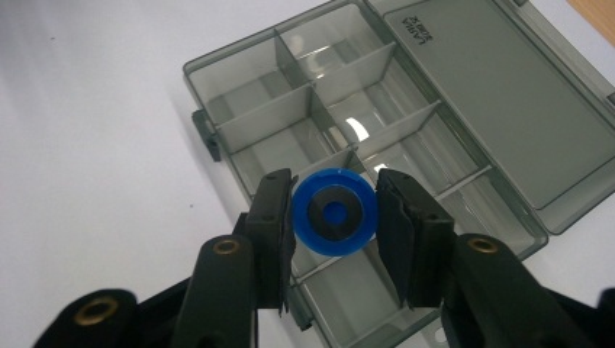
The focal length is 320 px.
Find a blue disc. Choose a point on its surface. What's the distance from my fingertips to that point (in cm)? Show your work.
Where the fingertips would meet: at (331, 192), depth ≈ 11.2 cm
Blue disc: at (334, 177), depth ≈ 9.3 cm
Ahead = object depth − fingertip depth = 9.3 − 11.2 = -1.9 cm
Right of the fingertips ≈ -0.1 cm
Down from the fingertips ≈ -0.5 cm
Distance = √(ahead² + right² + down²) = √((-1.9)² + (-0.1)² + (-0.5)²) = 2.0 cm
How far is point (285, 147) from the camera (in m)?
0.22
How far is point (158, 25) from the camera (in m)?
0.26
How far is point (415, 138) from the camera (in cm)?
22.6
